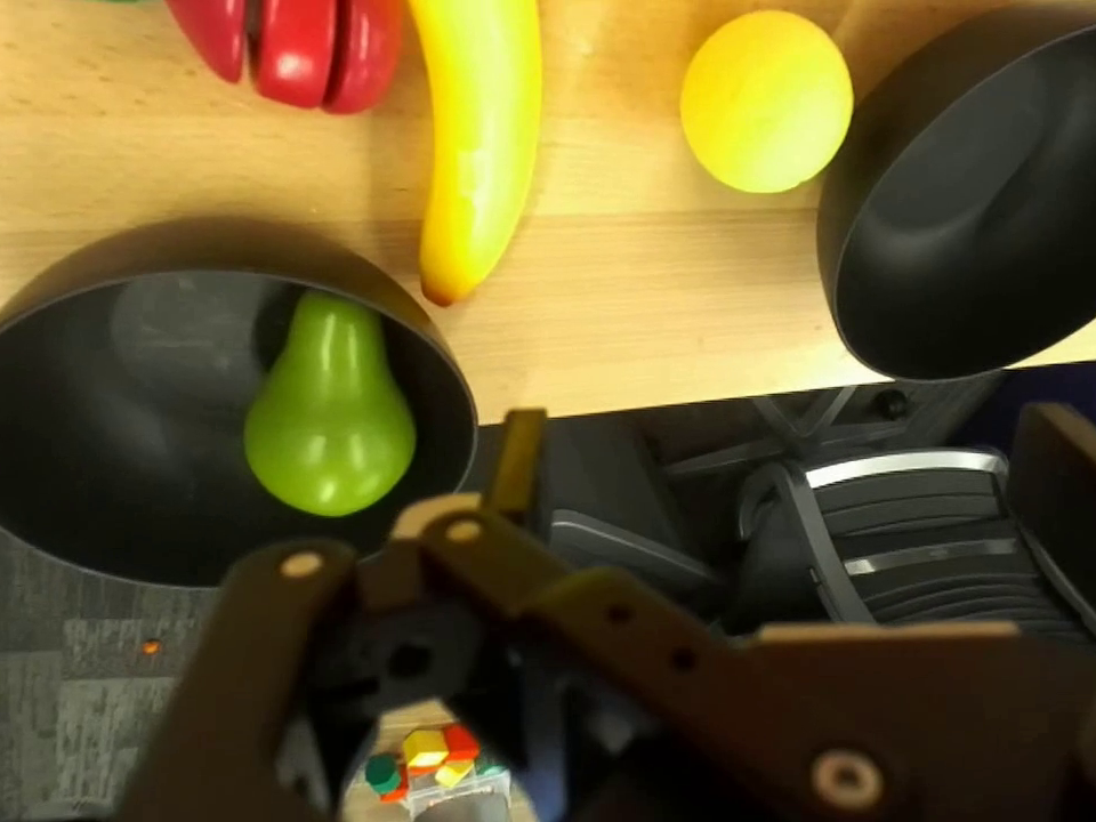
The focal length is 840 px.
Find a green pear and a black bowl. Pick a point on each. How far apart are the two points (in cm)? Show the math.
Green pear: at (328, 411), depth ≈ 31.1 cm
Black bowl: at (72, 467), depth ≈ 31.4 cm
Difference across the image ≈ 9.9 cm
Depth difference = 31.4 - 31.1 = 0.3 cm
Straight-line distance = sqrt(difference across the image^2 + depth difference^2) = sqrt(9.9^2 + 0.3^2) = 9.9 cm
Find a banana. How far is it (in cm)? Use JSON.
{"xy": [484, 136], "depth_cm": 26.1}
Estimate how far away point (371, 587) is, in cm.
10.5
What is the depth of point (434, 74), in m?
0.251
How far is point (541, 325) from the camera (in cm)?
36.4
